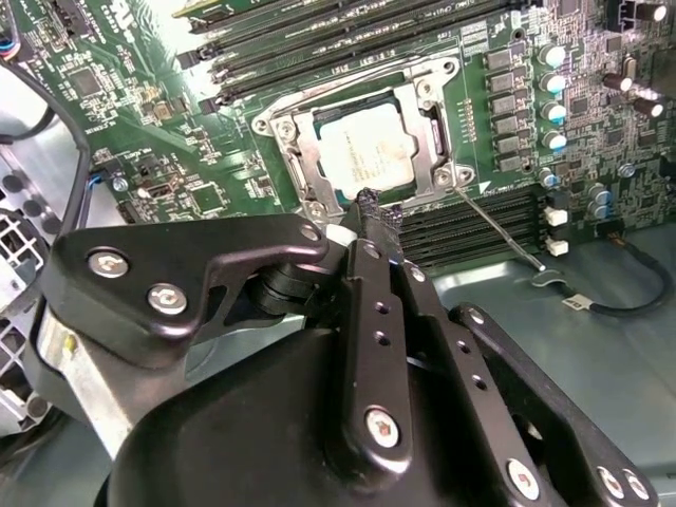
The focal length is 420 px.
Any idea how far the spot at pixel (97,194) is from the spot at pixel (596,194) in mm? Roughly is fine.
282

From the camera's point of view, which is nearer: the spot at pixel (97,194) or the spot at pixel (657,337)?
spot at pixel (657,337)

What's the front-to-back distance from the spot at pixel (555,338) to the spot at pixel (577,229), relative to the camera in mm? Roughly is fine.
36

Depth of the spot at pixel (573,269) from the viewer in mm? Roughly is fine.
232

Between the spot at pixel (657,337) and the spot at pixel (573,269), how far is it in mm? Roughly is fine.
57

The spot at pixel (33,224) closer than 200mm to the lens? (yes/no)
No

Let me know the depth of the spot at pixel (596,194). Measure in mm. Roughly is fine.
220

